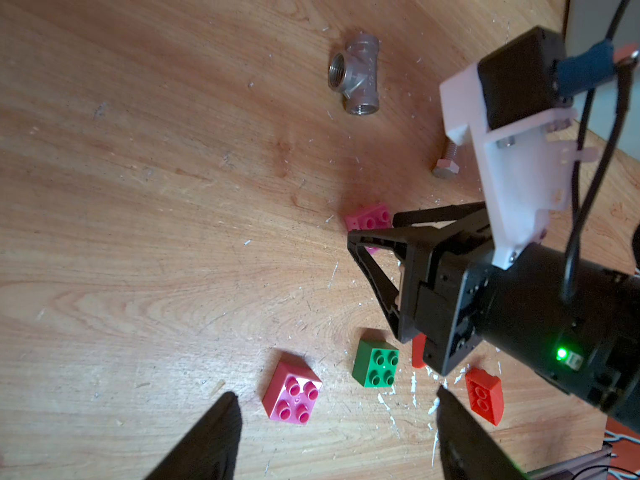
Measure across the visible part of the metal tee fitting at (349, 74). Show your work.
True size: about 3.7 cm
Opposite edges: (327, 74), (376, 74)
Size in pixels = 376 - 327 = 49 px
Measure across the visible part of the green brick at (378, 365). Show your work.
True size: about 3.7 cm
Opposite edges: (355, 360), (396, 369)
Size in pixels = sqrt((396 - 355)^2 + (369 - 360)^2) = 42 px
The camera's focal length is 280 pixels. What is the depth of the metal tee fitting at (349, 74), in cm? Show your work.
Distance from the camera = focal length * true size / size in pixels = 280 * 3.7 / 49 = 21.1 cm
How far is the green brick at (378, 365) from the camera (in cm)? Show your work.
Distance from the camera = focal length * true size / size in pixels = 280 * 3.7 / 42 = 24.7 cm
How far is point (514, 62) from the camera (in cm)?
12.0
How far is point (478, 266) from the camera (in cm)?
13.6
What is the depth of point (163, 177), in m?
0.170
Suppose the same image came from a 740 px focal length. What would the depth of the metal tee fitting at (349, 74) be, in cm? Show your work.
Distance from the camera = focal length * true size / size in pixels = 740 * 3.7 / 49 = 55.9 cm
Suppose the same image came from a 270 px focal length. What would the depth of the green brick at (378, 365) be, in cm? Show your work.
Distance from the camera = focal length * true size / size in pixels = 270 * 3.7 / 42 = 23.8 cm
